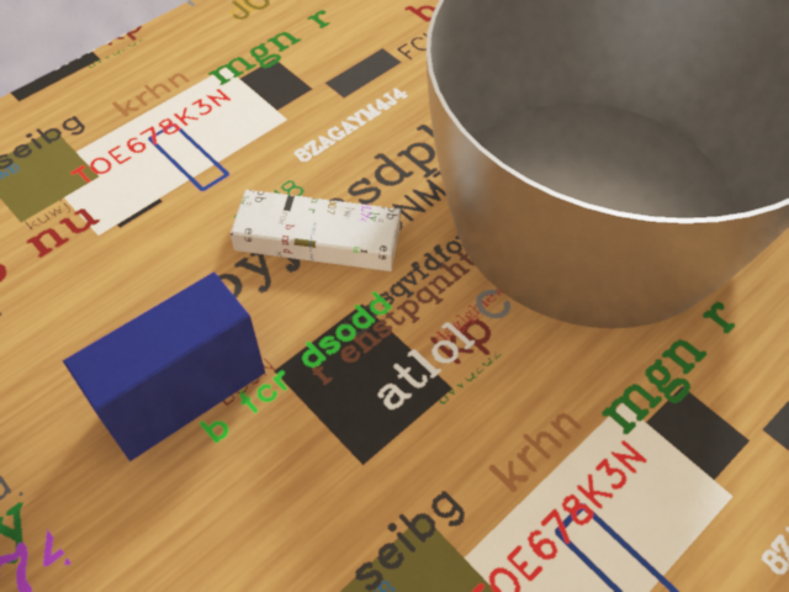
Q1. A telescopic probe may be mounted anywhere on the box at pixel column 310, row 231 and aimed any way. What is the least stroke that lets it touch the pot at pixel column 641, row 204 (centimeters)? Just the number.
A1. 1.8

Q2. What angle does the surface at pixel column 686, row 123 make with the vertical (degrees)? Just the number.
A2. 14

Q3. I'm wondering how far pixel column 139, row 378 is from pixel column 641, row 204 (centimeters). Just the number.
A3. 20.1

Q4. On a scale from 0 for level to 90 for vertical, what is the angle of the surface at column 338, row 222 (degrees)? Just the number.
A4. 0

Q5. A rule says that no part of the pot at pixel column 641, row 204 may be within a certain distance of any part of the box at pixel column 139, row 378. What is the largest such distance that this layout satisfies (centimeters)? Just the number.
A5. 7.9

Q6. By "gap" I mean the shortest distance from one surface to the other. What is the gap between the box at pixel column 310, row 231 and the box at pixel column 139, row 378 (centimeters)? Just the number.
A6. 3.5

